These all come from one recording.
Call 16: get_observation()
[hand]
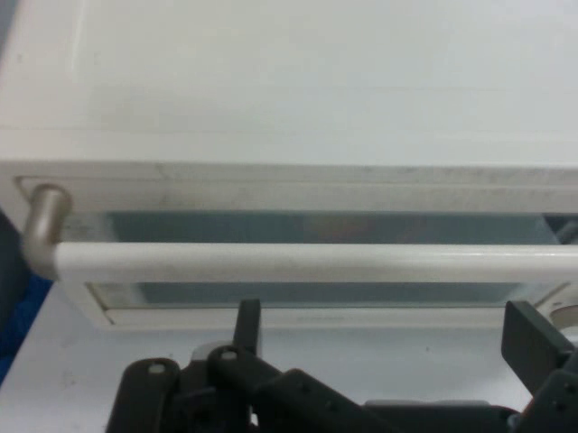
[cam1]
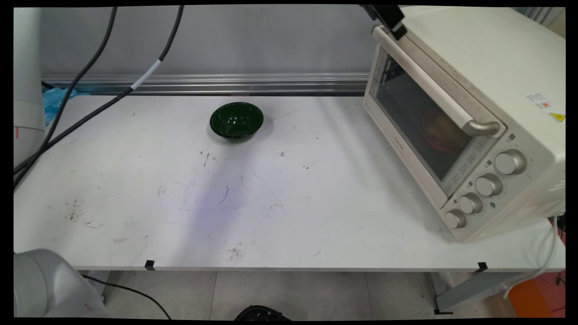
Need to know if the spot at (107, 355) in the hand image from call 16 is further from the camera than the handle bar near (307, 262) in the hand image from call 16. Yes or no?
Yes

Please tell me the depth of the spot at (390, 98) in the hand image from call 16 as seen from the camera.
32.4 cm

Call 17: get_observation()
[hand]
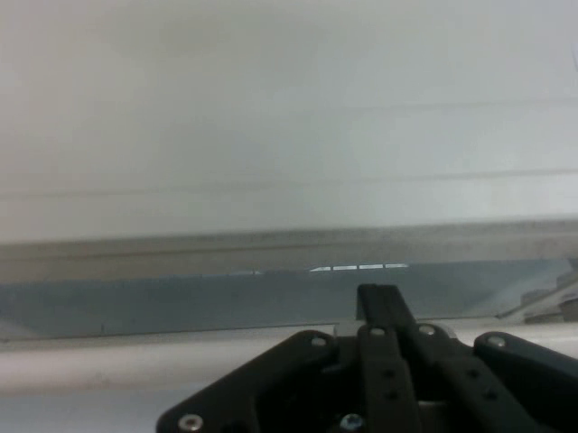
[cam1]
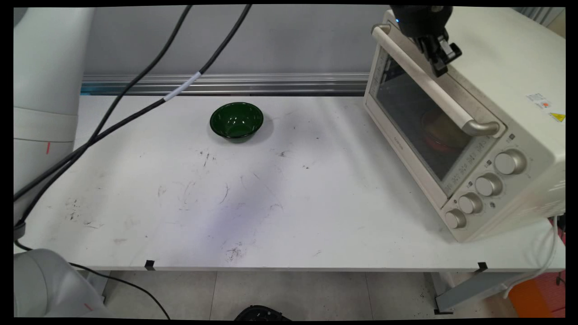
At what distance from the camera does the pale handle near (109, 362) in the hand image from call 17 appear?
22.2 cm

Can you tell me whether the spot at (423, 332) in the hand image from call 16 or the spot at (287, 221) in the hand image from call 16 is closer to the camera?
The spot at (287, 221) in the hand image from call 16

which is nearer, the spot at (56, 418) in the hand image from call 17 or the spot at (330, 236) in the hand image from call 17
The spot at (330, 236) in the hand image from call 17

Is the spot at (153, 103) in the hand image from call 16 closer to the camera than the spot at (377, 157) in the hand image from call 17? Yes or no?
No

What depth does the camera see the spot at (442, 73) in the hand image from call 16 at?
33.5 cm

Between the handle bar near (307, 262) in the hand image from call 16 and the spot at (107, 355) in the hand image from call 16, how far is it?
33.6 cm

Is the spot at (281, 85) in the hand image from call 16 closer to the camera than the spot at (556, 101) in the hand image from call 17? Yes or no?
No

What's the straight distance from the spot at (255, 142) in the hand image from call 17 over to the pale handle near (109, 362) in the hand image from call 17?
10.9 cm

